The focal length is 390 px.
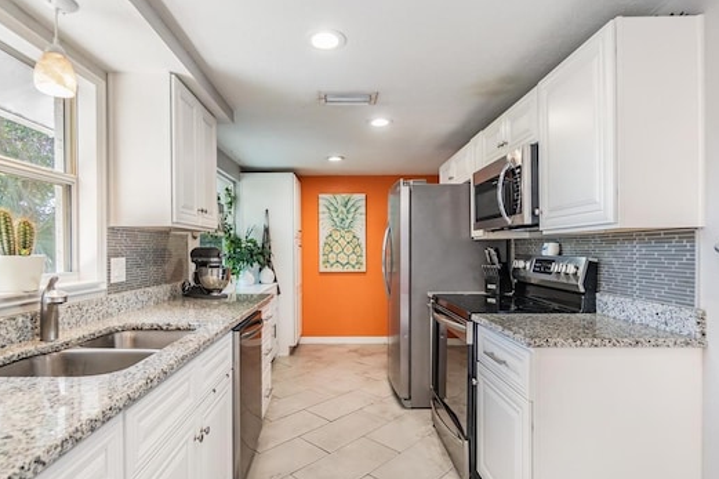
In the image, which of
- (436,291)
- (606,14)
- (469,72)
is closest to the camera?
(606,14)

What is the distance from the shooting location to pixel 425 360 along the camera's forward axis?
10.2 ft

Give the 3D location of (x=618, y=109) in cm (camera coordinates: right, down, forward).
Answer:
(98, -49, 157)

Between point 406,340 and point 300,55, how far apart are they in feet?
7.14

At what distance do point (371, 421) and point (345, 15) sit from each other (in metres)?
2.55

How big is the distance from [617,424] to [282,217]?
3.78m

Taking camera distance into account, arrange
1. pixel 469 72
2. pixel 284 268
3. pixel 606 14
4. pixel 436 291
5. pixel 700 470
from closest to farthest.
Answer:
pixel 700 470 < pixel 606 14 < pixel 469 72 < pixel 436 291 < pixel 284 268

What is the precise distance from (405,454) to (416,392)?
73 cm

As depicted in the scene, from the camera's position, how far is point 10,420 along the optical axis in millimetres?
744

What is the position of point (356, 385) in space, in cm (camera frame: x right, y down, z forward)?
(-3, 136, 360)

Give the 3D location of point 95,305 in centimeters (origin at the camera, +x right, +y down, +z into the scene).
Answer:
(-125, 31, 179)

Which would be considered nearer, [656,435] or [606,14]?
[656,435]

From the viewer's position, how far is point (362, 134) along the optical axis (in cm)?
343

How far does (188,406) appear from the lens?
4.34ft

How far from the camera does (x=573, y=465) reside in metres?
1.50

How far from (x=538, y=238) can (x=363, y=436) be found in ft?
5.85

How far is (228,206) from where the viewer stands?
173 inches

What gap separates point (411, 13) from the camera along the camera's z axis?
1.71 metres

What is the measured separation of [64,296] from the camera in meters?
1.37

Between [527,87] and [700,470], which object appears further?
[527,87]

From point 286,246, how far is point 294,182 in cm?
77

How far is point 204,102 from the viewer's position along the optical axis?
243cm

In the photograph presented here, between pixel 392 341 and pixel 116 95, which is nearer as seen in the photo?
pixel 116 95
